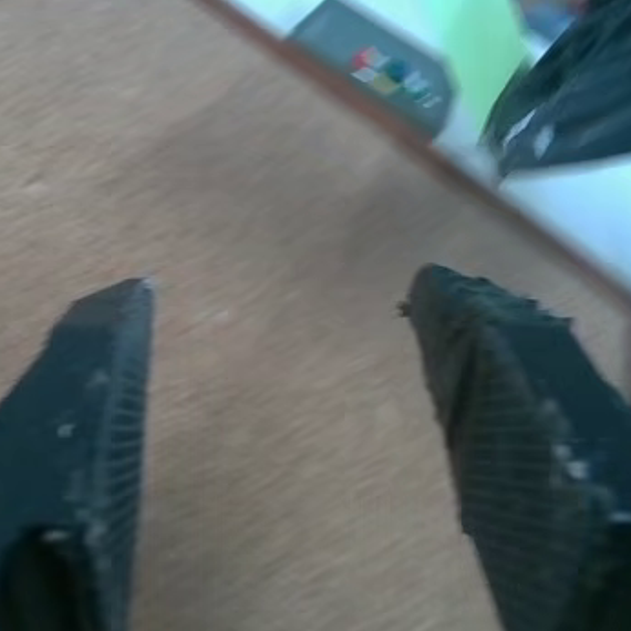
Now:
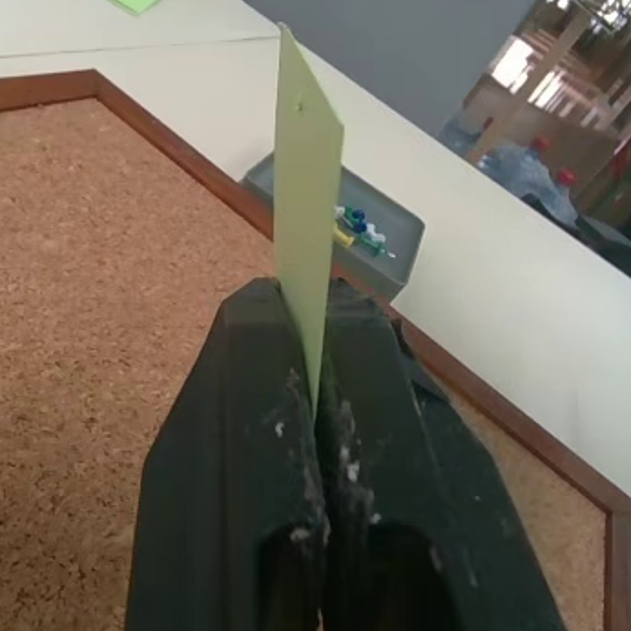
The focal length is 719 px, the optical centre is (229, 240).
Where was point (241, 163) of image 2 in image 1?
[286, 20]
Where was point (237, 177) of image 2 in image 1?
[284, 34]
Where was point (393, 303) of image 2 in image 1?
[431, 145]
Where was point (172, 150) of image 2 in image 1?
[222, 10]
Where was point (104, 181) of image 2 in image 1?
[166, 39]
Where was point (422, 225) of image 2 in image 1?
[458, 76]
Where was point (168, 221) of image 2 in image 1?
[226, 73]
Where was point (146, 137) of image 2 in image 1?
[197, 0]
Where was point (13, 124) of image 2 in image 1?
out of view
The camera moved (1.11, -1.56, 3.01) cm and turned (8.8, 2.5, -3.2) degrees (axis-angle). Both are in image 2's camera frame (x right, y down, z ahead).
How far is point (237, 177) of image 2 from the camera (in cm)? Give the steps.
Match in image 1: (284, 34)
Lens distortion: small
With the camera's turn undone = (284, 34) rotated by (-8.8, -2.5, 3.2) degrees = (259, 152)
Disparity in y = 152 − 177 = -25 px
Pixels from centre = 152 − 240 = -88 px
Depth = (focal length × move down − pixels from centre × move ahead) ÷ disparity = (719 × (-1.56) − (-88) × 3.01) ÷ (-25) = (-1121.64 − (-264.88)) ÷ (-25) = -856.76 ÷ (-25) = 34.3 cm
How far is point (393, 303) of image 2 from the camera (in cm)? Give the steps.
Match in image 1: (431, 145)
Lens distortion: small
With the camera's turn undone = (431, 145) rotated by (-8.8, -2.5, 3.2) degrees = (398, 267)
Disparity in y = 267 − 303 = -36 px
Pixels from centre = 267 − 240 = 27 px
Depth = (focal length × move down − pixels from centre × move ahead) ÷ disparity = (719 × (-1.56) − 27 × 3.01) ÷ (-36) = (-1121.64 − 81.27) ÷ (-36) = -1202.91 ÷ (-36) = 33.4 cm
